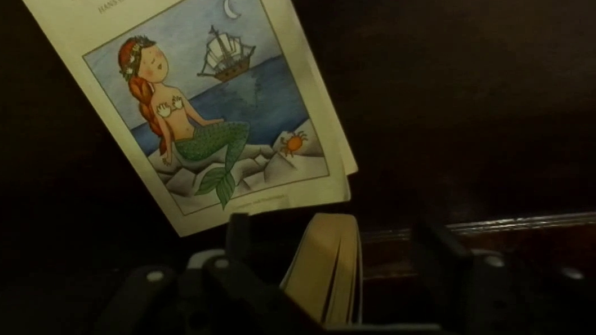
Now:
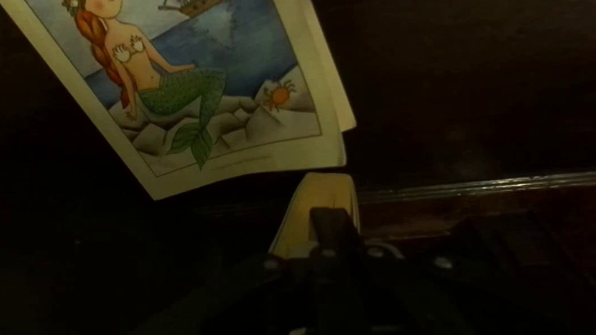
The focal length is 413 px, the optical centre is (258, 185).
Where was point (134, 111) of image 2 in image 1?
[169, 158]
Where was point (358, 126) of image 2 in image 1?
[360, 172]
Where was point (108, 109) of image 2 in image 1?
[147, 156]
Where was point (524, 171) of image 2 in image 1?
[509, 213]
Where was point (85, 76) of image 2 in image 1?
[131, 129]
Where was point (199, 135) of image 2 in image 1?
[223, 178]
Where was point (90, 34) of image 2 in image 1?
[140, 94]
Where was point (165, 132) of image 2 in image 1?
[195, 175]
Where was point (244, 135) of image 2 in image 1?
[263, 177]
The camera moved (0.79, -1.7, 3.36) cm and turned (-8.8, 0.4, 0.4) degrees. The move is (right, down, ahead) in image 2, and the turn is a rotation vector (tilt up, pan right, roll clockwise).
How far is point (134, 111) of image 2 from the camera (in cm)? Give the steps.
In image 1: (169, 158)
Lens distortion: small
Without the rotation = (169, 158) rotated by (8.8, -0.4, -0.4) degrees = (164, 94)
Parallax in x = 164 - 134 = 30 px
Pixels from centre = 164 - 258 = -94 px
Depth = (focal length * move right - pixels from centre * move ahead) / parallax = (413 * 0.79 - (-94) * 3.36) / 30 = (326.27 - (-315.84)) / 30 = 642.11 / 30 = 21.4 cm
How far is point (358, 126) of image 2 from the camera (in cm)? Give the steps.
In image 1: (360, 172)
Lens distortion: small
Without the rotation = (360, 172) rotated by (8.8, -0.4, -0.4) degrees = (358, 107)
Parallax in y = 107 - 126 = -19 px
Pixels from centre = 107 - 185 = -78 px
Depth = (focal length * move down - pixels from centre * move ahead) / parallax = (413 * (-1.7) - (-78) * 3.36) / (-19) = (-702.1 - (-262.08)) / (-19) = -440.02 / (-19) = 23.2 cm
